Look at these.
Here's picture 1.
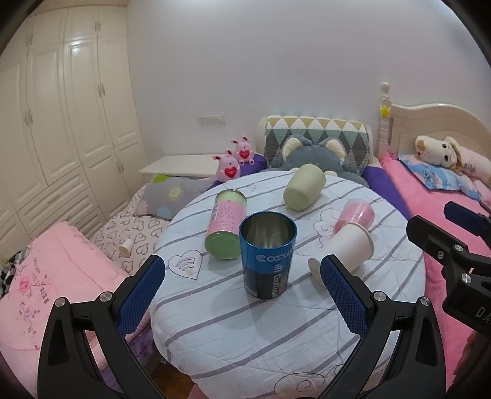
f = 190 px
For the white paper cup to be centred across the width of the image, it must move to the right.
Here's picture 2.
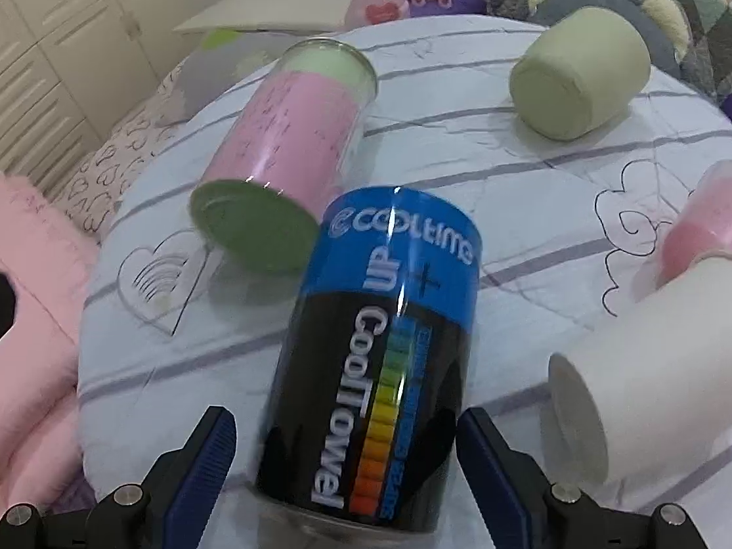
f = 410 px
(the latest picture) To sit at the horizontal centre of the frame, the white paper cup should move left.
